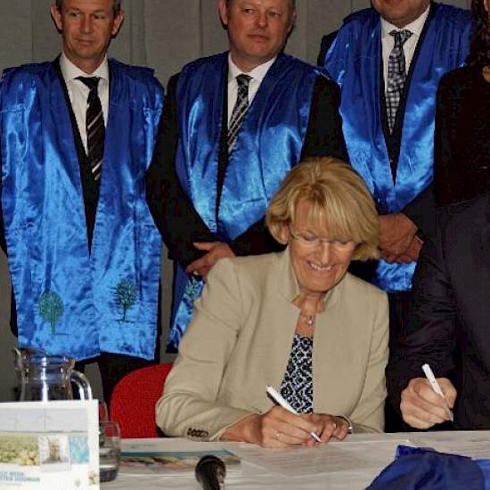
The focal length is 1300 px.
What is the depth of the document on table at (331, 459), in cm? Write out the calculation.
Edge pixels: (242, 463), (394, 454)
True size: about 31.0 cm
Size in pixels = sqrt((394 - 242)^2 + (463 - 454)^2) = 152 px
Distance = focal length * true size / size in pixels = 1300 * 31.0 / 152 = 265.1 cm
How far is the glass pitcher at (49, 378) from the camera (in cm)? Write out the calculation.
Edge pixels: (19, 387), (91, 387)
True size: about 12.5 cm
Size in pixels = 91 - 19 = 72 px
Distance = focal length * true size / size in pixels = 1300 * 12.5 / 72 = 225.7 cm
